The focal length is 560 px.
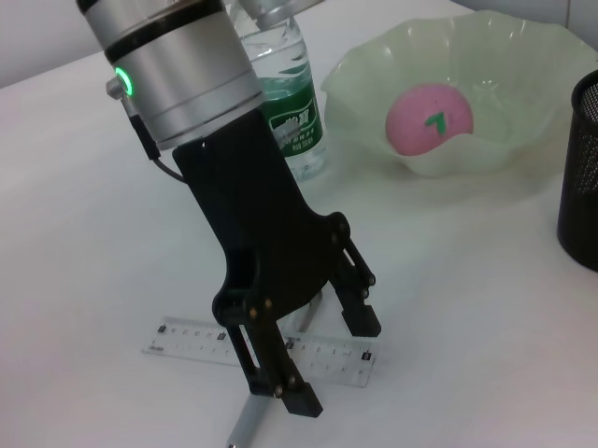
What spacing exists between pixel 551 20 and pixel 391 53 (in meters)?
0.194

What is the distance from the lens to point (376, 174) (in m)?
0.473

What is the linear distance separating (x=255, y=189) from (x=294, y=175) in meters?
0.237

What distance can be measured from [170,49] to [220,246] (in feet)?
0.782

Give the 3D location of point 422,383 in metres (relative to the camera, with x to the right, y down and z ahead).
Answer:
(0.066, 0.089, 0.319)

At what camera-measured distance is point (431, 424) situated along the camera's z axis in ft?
0.985

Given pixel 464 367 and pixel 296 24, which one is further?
pixel 296 24

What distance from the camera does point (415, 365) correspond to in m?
0.329

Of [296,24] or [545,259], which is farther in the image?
[296,24]

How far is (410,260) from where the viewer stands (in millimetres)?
392

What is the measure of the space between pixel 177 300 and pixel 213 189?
7.53 inches

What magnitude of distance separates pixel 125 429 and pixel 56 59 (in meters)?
0.642

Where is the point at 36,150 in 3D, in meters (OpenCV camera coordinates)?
(-0.290, -0.081, 0.618)

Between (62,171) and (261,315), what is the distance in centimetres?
41.1

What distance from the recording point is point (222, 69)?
22.9 cm

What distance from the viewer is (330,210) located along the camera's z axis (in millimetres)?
449

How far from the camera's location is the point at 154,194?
513 mm

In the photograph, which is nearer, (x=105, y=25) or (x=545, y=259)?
(x=105, y=25)

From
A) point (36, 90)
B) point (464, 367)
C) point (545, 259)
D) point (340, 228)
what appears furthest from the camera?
point (36, 90)

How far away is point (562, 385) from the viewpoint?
303mm

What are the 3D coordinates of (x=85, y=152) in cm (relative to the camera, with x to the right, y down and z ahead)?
(-23.0, -7.7, 59.6)

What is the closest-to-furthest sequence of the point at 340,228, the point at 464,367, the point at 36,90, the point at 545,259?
the point at 340,228
the point at 464,367
the point at 545,259
the point at 36,90

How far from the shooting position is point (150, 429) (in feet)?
1.084
